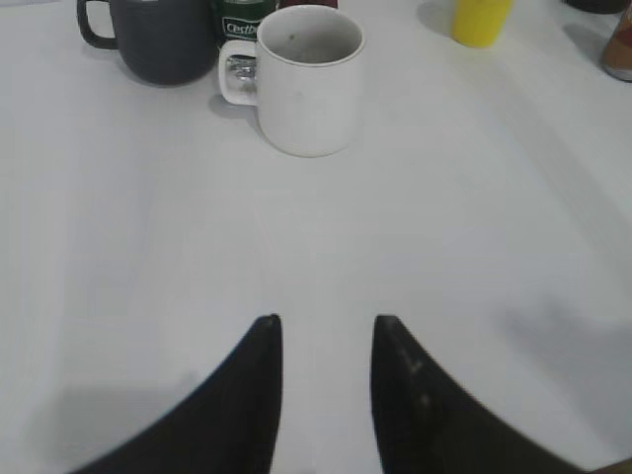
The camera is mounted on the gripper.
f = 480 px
From where the camera stands, is the spot at pixel (365, 25) or the spot at pixel (448, 94) closer?

the spot at pixel (448, 94)

Measure how far the spot at pixel (448, 94) and the spot at pixel (469, 160) are from each other.

3.5 inches

Looking at this photo, is the spot at pixel (447, 324) or the spot at pixel (469, 160) farther from where the picture was taken?

the spot at pixel (469, 160)

how far away is the spot at pixel (543, 126) from the camera in this shot

17.0 inches

